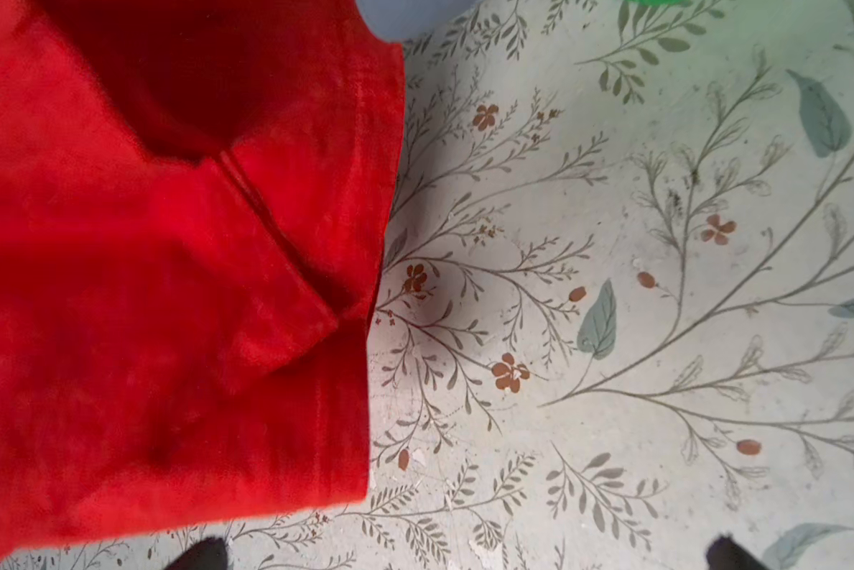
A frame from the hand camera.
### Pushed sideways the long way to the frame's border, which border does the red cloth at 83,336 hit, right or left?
Right

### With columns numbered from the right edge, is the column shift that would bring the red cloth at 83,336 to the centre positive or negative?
Negative

